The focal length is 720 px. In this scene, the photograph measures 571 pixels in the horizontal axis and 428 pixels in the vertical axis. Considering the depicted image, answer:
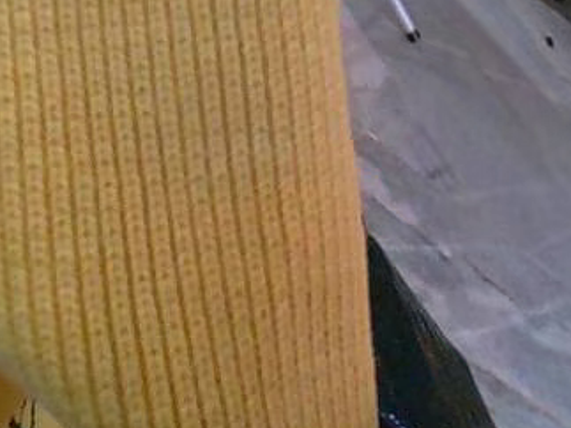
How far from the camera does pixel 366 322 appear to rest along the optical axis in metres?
0.066

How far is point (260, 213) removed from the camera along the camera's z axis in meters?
0.060

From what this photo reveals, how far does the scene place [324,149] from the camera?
6.4cm

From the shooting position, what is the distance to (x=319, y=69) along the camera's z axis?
0.210 feet

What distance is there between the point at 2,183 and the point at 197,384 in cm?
2.3

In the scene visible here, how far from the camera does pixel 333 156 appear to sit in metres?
0.065

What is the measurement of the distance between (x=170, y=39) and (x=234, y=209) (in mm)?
15

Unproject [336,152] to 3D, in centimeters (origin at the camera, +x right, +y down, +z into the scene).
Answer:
(0.4, -0.6, 6.5)

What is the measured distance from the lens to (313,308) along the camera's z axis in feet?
0.201

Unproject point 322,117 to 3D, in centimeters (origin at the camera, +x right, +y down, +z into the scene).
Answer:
(0.3, -0.9, 6.4)

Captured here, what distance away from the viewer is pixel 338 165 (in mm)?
65

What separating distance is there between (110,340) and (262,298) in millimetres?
13

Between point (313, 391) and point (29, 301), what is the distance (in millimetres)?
25

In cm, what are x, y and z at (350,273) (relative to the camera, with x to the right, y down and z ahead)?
(0.6, 0.5, 6.5)

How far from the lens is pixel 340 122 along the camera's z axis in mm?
66

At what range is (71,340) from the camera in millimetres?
58

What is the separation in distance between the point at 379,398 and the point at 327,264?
0.013 m
